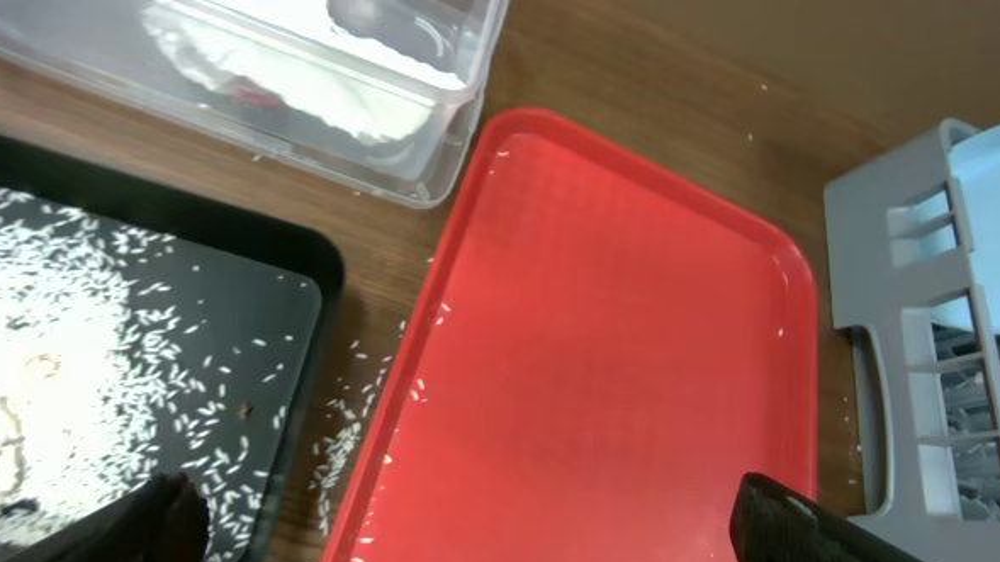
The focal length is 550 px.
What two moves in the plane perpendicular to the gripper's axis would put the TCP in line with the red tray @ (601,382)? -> Right 89 millimetres, down 138 millimetres
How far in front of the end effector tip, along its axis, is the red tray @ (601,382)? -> Approximately 241 millimetres
